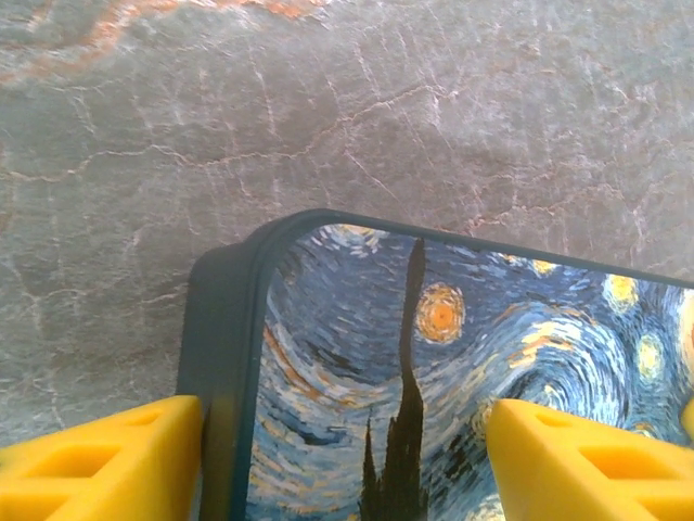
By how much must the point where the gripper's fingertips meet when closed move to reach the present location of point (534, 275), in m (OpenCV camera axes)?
(0.045, -0.031, 0.008)

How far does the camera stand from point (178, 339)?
0.13 metres

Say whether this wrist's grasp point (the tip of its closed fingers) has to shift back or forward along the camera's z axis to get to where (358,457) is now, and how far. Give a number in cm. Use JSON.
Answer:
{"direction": "back", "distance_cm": 1.7}

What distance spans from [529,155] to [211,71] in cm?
16.1

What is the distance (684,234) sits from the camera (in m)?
0.30

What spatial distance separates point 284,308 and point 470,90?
171 millimetres

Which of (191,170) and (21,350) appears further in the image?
(191,170)

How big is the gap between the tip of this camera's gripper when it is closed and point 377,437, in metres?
0.02

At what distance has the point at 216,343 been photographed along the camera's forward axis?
0.09 meters

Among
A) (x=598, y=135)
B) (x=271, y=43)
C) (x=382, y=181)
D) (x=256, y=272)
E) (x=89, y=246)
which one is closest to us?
(x=256, y=272)

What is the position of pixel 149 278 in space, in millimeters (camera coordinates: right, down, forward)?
(-59, 5, 129)

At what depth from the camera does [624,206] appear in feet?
0.86

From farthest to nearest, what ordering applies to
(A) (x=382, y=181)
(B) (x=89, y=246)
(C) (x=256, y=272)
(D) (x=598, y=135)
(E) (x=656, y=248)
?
1. (E) (x=656, y=248)
2. (D) (x=598, y=135)
3. (A) (x=382, y=181)
4. (B) (x=89, y=246)
5. (C) (x=256, y=272)

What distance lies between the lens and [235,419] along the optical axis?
0.07 m

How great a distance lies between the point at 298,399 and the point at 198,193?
0.290 ft

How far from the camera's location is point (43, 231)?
11.6 cm

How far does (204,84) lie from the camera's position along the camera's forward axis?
13.9 cm

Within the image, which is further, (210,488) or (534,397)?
(534,397)

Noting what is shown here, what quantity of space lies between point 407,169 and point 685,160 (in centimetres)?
25.7

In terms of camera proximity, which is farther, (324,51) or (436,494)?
(324,51)

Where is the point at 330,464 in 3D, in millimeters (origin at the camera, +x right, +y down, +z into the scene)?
(-2, 35, 74)

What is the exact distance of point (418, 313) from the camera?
0.276 feet

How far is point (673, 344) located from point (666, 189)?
0.21 m

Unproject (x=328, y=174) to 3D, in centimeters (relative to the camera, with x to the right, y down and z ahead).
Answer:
(-0.5, -3.3, 16.1)

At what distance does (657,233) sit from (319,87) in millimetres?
255

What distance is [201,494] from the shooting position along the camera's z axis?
86 mm

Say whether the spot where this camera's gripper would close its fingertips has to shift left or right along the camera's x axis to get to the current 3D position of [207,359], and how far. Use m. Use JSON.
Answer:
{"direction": "left", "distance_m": 0.030}
